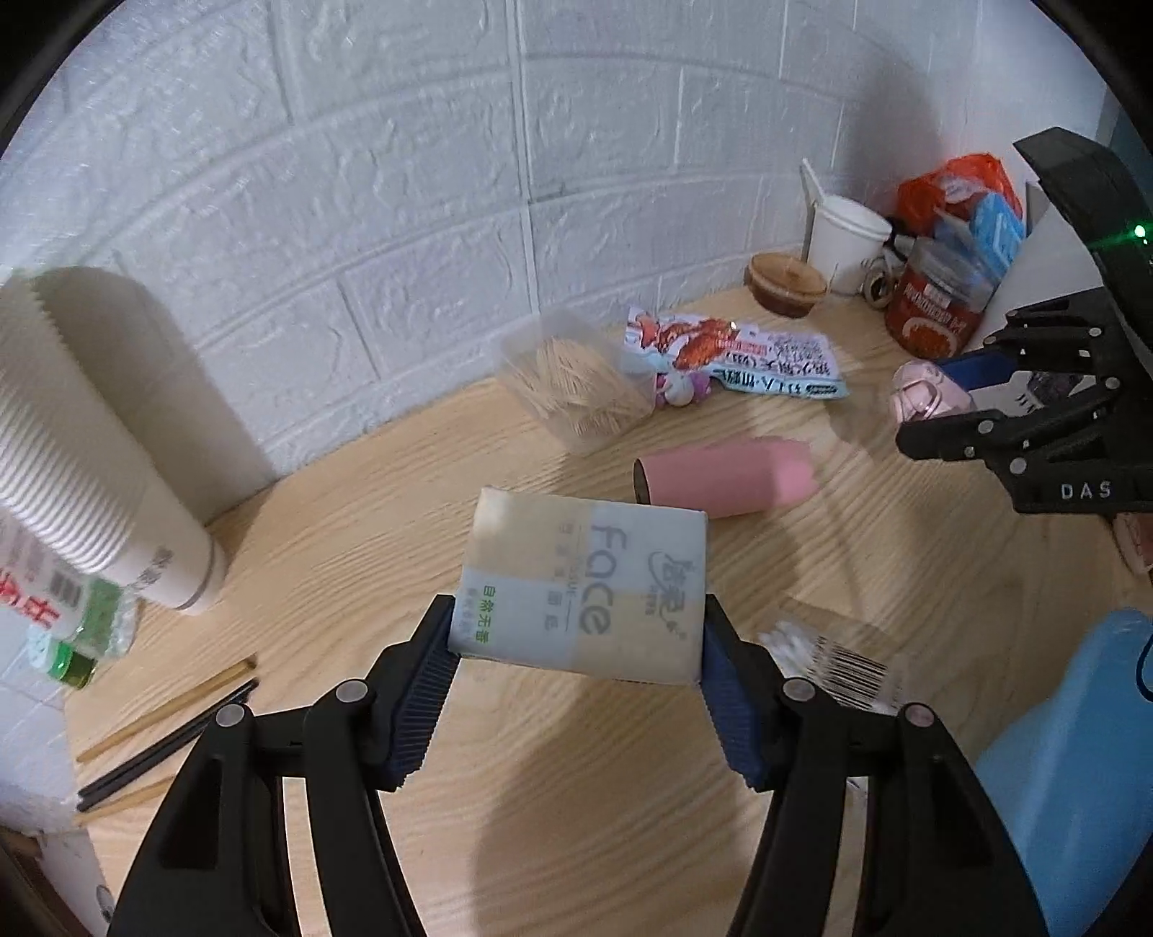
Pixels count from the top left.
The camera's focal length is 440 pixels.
How far is the snack packet from me, looking through this camera?
=> The distance between the lens and the snack packet is 27.6 centimeters.
I'm trying to tell which is farther from the camera, the toothpick box or the sauce cup seen at 786,285.
=> Out of the toothpick box and the sauce cup seen at 786,285, the one further from the camera is the sauce cup.
is the soft tissue pack thinner than 3 centimeters across
Reply YES or NO.
=> NO
What distance is the white paper cup seen at 847,246 from the camera at?
=> The estimated depth of the white paper cup seen at 847,246 from the camera is 28.1 centimeters.
The wooden table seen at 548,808 — depth?
=> From where the picture was taken, the wooden table is about 14.3 centimeters away.
